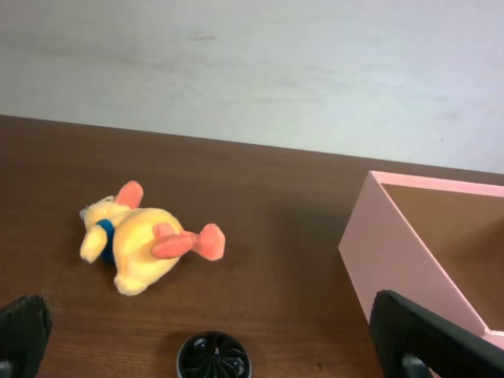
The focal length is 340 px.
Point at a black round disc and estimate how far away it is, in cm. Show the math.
Pixel: (212, 353)
Edges: (179, 354), (247, 354)
Size in pixels = 247 - 179 = 68 px
Real size ≈ 4.9 cm
Distance from the camera = focal length × real size / size in pixels = 340 × 4.9 / 68 = 24.5 cm
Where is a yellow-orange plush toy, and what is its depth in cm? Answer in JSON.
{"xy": [140, 239], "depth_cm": 29.4}
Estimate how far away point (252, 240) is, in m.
0.389
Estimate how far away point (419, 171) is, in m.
0.601
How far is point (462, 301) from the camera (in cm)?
20.2
